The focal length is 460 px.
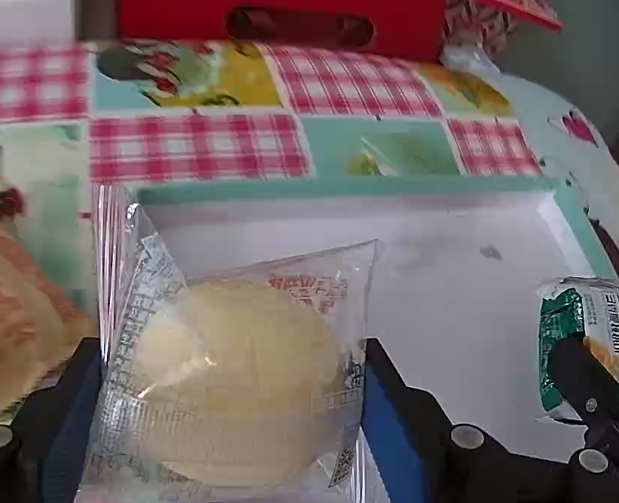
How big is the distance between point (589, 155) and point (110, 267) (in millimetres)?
458

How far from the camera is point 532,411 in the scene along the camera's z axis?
0.228 metres

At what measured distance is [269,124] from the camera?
27.2 cm

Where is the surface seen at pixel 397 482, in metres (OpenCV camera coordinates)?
(0.019, 0.045, 0.083)

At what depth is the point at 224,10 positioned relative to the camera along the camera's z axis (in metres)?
0.350

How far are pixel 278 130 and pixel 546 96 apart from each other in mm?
345

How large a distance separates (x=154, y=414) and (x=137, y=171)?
6.55 inches

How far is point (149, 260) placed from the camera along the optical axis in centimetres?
10.5

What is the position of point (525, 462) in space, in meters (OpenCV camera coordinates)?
(0.045, 0.042, 0.079)

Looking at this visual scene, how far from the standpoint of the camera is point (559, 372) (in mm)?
163

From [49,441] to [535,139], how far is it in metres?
0.417

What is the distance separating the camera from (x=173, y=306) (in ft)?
0.336

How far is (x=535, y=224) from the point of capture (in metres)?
0.310

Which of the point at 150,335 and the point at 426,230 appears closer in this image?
the point at 150,335

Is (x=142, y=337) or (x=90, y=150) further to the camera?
(x=90, y=150)

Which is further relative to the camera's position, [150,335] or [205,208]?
[205,208]

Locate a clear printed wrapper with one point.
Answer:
(236, 382)

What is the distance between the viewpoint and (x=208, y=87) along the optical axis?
269 mm
